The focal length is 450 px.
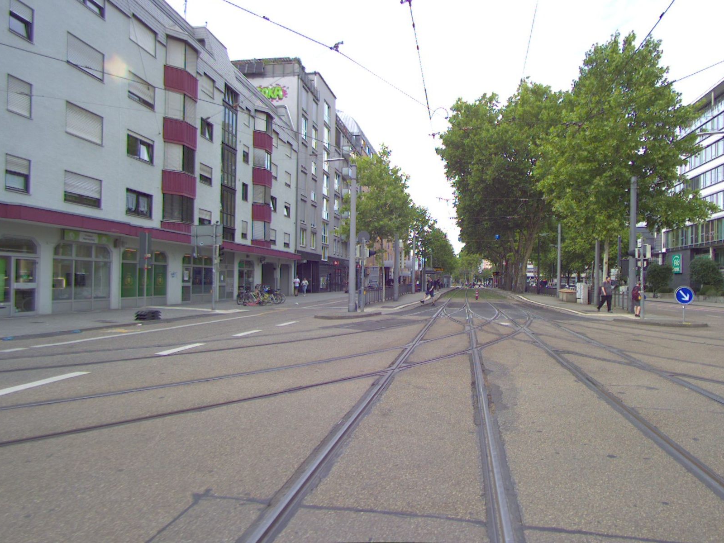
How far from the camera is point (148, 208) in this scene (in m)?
24.3

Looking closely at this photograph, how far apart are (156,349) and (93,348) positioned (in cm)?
109

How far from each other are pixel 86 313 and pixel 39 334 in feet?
19.4

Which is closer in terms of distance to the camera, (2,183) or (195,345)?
(195,345)

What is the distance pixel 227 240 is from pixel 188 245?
9.02 ft

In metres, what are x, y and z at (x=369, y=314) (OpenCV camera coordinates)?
(0.30, 1.64, 17.75)

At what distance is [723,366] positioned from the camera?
7391 mm

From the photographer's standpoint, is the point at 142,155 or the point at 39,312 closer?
the point at 39,312

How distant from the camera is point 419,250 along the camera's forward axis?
53.6 metres

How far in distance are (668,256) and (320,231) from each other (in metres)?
52.8

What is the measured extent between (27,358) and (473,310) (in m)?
16.9

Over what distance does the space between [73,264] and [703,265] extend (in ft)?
172

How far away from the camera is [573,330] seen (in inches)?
512

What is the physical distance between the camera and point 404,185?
92.2 feet

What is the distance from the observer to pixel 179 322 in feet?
48.1

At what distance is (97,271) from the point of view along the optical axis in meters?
21.6

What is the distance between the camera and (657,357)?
27.1 ft

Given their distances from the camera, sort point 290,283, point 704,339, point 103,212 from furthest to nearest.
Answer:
1. point 290,283
2. point 103,212
3. point 704,339

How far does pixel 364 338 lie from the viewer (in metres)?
10.6

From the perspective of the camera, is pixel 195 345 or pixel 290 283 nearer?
pixel 195 345

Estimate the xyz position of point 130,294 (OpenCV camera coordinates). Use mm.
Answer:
(-11645, 1111, 23298)

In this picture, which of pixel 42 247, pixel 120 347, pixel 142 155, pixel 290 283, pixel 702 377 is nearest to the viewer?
pixel 702 377

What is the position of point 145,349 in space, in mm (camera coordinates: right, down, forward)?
(-4172, 1452, 8896)
